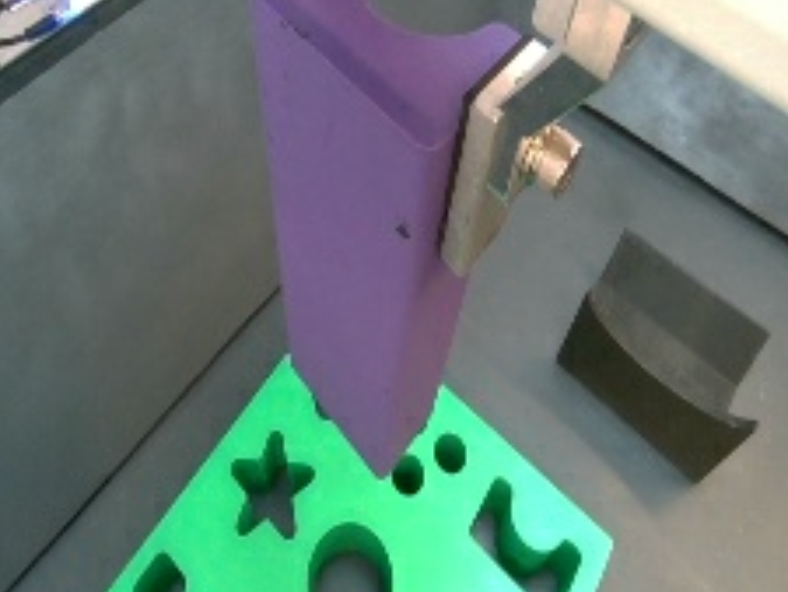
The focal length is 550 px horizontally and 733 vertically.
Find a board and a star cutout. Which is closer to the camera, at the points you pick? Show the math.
Board: pixel (257, 590), depth ≈ 33.3 cm
Star cutout: pixel (278, 485), depth ≈ 41.1 cm
Compare the depths: 33.3 < 41.1
Closer: board
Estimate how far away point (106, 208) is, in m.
0.41
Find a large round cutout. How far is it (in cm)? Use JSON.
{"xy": [355, 590], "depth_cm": 37.5}
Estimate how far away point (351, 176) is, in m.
0.14
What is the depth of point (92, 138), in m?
0.40
